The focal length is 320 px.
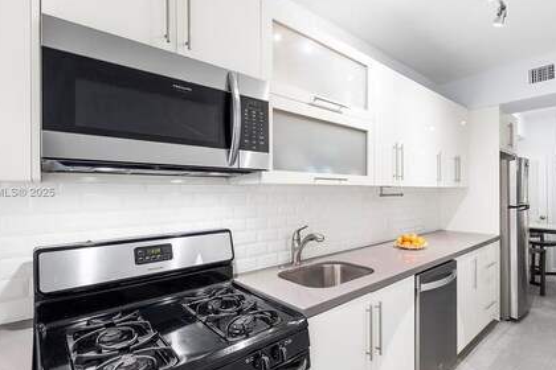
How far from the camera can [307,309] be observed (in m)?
1.27

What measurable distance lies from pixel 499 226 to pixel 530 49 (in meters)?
1.71

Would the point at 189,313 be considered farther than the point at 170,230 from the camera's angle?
No

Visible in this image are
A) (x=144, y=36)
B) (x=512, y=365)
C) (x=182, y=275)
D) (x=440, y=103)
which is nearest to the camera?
(x=144, y=36)

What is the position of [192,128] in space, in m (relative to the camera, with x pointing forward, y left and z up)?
(1.32, 0.33, 0.22)

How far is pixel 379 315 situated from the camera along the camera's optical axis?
159 cm

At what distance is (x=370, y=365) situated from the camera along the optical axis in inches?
60.4

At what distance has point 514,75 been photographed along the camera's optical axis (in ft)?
9.99

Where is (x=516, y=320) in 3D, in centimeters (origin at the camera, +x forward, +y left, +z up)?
(310, -252, -143)

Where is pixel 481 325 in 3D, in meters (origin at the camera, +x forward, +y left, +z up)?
(2.68, -1.83, -1.27)

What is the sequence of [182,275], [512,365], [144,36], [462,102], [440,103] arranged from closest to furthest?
[144,36]
[182,275]
[512,365]
[440,103]
[462,102]

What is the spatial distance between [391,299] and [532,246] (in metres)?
3.86

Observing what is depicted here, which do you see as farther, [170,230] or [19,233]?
[170,230]

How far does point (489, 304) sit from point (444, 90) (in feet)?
7.95

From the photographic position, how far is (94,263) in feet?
4.26

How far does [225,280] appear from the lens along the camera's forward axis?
1638 millimetres

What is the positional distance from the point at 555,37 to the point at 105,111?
3371 millimetres

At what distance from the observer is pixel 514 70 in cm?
305

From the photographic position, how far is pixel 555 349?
2.52 metres

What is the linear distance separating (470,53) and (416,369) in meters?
2.75

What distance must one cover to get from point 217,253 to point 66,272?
60 cm

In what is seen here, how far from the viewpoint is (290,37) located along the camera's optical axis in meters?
1.70

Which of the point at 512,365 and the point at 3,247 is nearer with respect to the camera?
the point at 3,247
